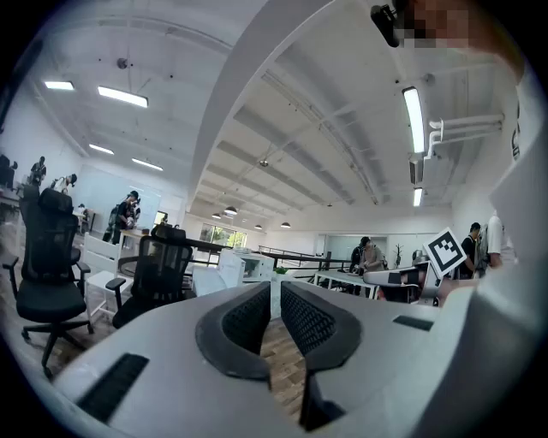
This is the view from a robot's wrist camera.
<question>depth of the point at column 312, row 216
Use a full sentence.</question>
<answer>The camera sees the point at column 312, row 216 at a depth of 21.9 ft.</answer>
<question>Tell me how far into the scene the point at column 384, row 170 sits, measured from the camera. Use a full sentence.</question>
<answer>The point at column 384, row 170 sits 9.6 ft from the camera.</answer>
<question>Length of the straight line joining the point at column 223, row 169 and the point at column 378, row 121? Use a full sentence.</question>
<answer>The estimated distance from the point at column 378, row 121 to the point at column 223, row 169 is 17.1 ft.</answer>
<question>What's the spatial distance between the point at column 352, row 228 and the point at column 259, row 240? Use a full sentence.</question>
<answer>The point at column 352, row 228 and the point at column 259, row 240 sit about 15.1 ft from each other.</answer>
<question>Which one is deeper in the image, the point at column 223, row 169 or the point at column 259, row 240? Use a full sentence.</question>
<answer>Between the point at column 223, row 169 and the point at column 259, row 240, the one that lies farther from the camera is the point at column 259, row 240.</answer>
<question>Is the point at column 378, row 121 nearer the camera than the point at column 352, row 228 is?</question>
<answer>yes</answer>
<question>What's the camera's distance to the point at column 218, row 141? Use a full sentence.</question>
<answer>The range from the camera to the point at column 218, row 141 is 10.7 ft.</answer>
